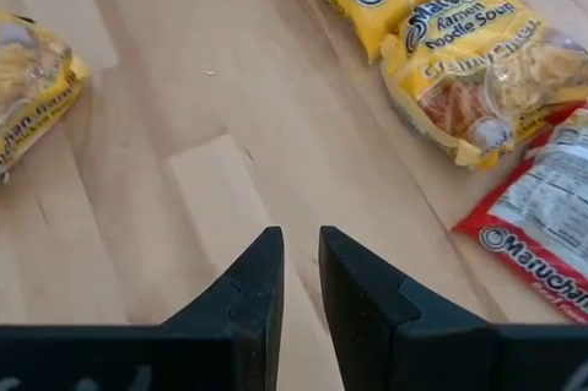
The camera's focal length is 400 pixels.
The yellow noodle packet seen at 489,76 has a width of 11.0 cm.
The range from the camera to the red-and-white packet seen at 568,220 is 21.0 cm.
